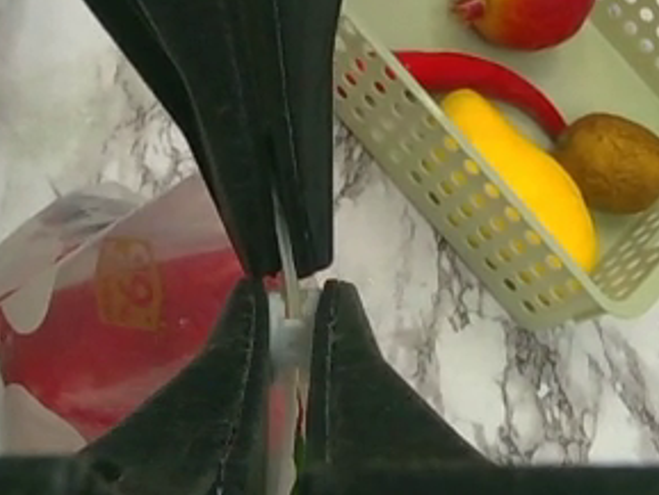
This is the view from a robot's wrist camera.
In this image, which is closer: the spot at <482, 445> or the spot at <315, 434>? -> the spot at <315, 434>
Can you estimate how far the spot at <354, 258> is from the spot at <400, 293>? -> approximately 30 mm
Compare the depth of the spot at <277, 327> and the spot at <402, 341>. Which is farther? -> the spot at <402, 341>
